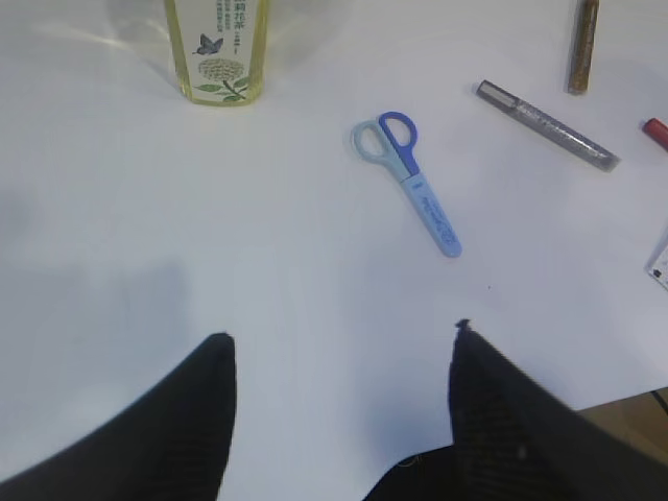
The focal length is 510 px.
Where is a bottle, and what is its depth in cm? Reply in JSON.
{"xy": [219, 36], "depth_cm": 29.8}
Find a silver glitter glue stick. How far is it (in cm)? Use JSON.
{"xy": [511, 104], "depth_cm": 41.8}
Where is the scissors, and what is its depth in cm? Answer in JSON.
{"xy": [398, 157], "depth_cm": 38.9}
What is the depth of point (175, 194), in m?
0.35
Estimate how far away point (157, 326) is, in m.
0.33
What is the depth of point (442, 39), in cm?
43.3
